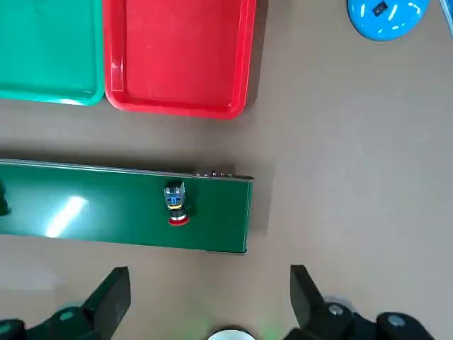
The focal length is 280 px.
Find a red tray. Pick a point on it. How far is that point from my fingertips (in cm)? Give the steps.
Where the fingertips would meet: pixel (212, 267), depth ≈ 15.6 cm
Red tray: pixel (178, 53), depth ≈ 51.4 cm
Ahead = object depth - fingertip depth = 51.4 - 15.6 = 35.8 cm
Right of the fingertips ≈ -8.3 cm
Down from the fingertips ≈ -27.7 cm
Distance = sqrt(ahead^2 + right^2 + down^2) = sqrt(35.8^2 + (-8.3)^2 + (-27.7)^2) = 46.0 cm
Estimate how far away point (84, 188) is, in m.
0.522
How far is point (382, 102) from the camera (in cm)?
53.5
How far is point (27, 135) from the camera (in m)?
0.563
